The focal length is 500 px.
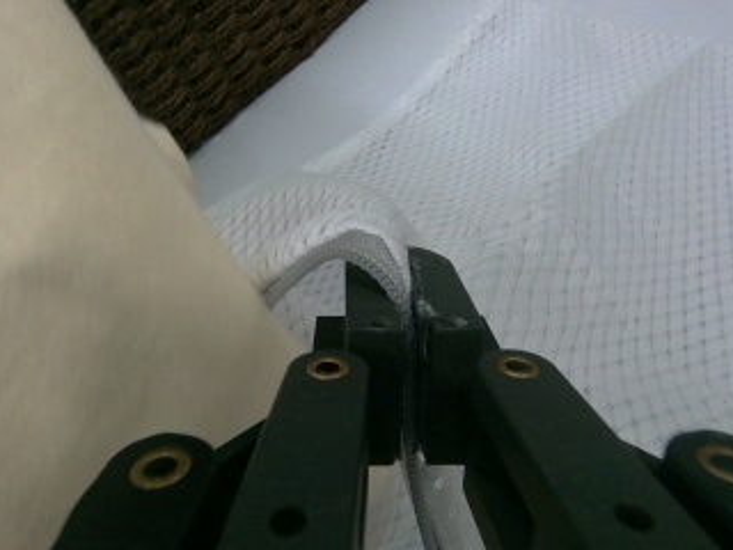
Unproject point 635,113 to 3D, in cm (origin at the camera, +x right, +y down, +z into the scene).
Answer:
(13.7, -8.2, 25.3)

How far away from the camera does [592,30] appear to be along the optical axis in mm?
291

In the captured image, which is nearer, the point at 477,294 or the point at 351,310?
the point at 351,310

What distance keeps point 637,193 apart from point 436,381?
7.74 inches

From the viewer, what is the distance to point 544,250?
0.744 ft

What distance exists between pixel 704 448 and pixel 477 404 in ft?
0.090

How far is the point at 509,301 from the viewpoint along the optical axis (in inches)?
8.61

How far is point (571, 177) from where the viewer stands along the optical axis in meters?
0.243

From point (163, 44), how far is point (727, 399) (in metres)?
0.309

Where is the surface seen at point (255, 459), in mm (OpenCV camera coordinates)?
(-12, 20, 55)

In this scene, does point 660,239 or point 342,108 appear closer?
point 660,239

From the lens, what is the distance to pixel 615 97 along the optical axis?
26.2 cm

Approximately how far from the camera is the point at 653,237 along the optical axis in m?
0.218

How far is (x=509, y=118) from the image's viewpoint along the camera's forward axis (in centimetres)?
27.2

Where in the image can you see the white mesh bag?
(624,207)

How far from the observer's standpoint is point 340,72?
0.327 metres

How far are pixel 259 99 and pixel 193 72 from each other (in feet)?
0.175

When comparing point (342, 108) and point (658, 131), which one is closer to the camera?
point (658, 131)
